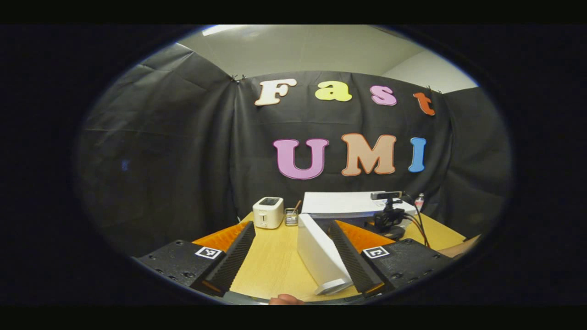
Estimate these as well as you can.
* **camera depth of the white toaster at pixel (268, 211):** 26.2 in.
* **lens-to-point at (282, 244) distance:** 23.5 in.
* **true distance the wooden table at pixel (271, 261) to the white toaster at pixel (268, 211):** 10.8 in.
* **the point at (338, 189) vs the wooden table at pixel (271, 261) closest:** The wooden table at pixel (271, 261).
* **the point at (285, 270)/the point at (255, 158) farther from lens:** The point at (255, 158).
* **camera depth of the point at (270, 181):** 34.4 in.
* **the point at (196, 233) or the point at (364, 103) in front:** The point at (196, 233).
